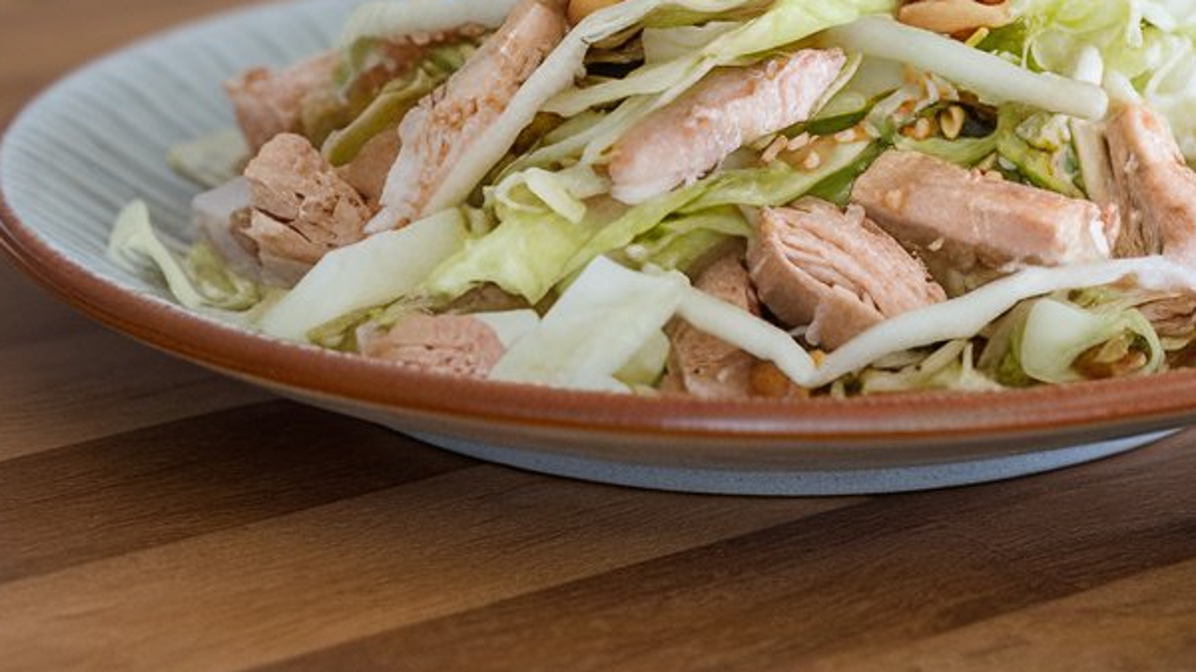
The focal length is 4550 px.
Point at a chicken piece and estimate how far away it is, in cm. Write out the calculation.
Position in the image: (977, 216)
Edge pixels: (856, 188), (1109, 246)
Size in the image = √((1109 − 856)² + (246 − 188)²) = 260 px
True size ≈ 4.4 cm
Distance from the camera = focal length × true size / size in the image = 4550 × 4.4 / 260 = 77.0 cm
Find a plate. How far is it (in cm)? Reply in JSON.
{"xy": [740, 439], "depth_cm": 72.3}
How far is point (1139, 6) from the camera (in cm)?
82.0
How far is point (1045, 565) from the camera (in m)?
0.772
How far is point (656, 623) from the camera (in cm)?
75.3
